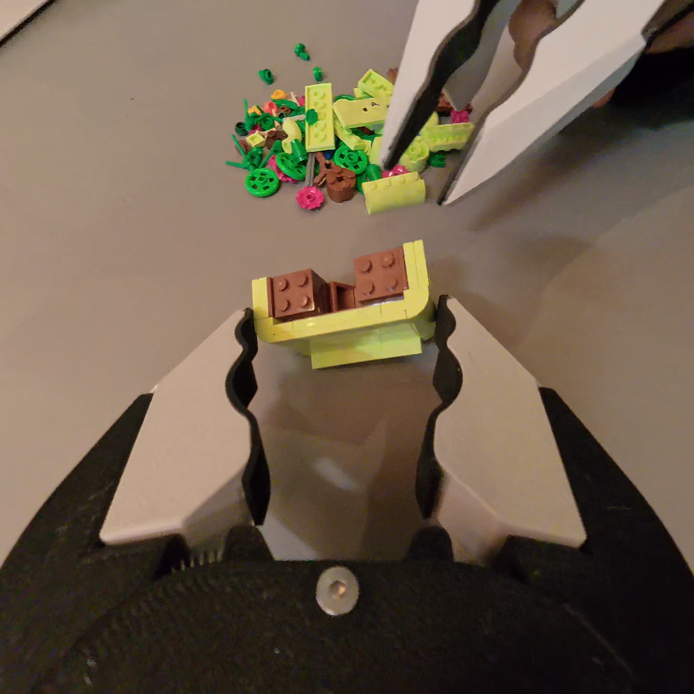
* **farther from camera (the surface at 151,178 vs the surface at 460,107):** the surface at 151,178
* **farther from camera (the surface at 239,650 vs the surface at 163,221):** the surface at 163,221
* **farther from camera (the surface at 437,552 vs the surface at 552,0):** the surface at 552,0
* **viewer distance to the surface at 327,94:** 212 mm
